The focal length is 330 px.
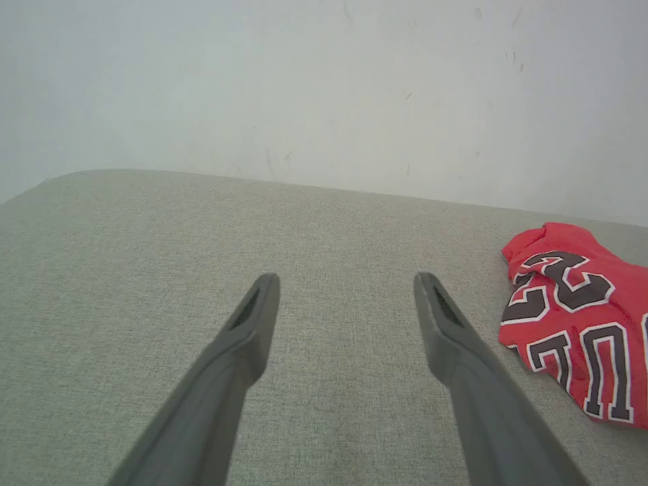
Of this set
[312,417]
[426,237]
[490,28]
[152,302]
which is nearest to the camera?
[312,417]

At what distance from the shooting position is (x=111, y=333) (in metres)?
0.238

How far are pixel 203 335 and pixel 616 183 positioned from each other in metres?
0.806

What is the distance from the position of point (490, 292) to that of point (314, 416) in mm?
186

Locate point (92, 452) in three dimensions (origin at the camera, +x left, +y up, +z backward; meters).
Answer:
(0.120, -0.109, -0.182)

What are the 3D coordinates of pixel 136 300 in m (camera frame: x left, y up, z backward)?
(0.138, -0.042, -0.262)

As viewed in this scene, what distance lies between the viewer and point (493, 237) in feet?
1.243

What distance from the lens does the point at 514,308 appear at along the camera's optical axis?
24.1cm

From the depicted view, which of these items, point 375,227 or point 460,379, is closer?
point 460,379

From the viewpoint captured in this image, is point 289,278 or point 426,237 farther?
point 426,237

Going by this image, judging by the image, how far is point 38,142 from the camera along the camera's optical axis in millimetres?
655

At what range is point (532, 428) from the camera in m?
0.053

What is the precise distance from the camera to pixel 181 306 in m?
0.258

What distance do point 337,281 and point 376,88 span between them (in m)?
0.412

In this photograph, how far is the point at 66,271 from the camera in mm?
289

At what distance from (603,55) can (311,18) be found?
0.494 metres

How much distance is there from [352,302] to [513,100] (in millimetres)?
518

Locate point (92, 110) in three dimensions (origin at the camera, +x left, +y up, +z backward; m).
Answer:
(0.407, 0.234, -0.615)

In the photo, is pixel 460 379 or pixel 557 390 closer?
pixel 460 379

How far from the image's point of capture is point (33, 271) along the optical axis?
0.291m

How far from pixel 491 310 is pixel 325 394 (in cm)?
15.5

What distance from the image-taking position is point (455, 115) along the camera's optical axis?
57.4 centimetres

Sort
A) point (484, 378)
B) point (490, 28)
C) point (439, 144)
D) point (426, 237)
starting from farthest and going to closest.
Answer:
point (439, 144), point (490, 28), point (426, 237), point (484, 378)
